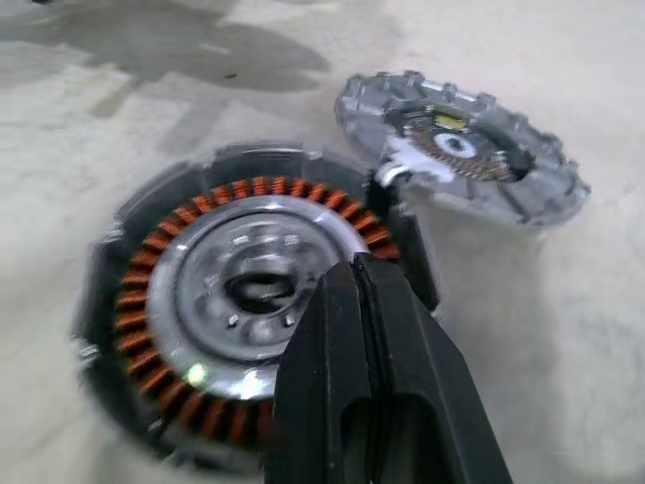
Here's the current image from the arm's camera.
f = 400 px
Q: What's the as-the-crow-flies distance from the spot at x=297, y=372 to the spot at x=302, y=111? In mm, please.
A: 125 mm.
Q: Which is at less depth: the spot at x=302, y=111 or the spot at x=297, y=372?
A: The spot at x=297, y=372.
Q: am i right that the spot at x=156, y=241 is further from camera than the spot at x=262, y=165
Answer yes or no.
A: No.
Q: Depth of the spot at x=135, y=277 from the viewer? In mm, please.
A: 95 mm.
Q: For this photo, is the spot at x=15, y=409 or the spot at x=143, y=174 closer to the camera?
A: The spot at x=15, y=409.
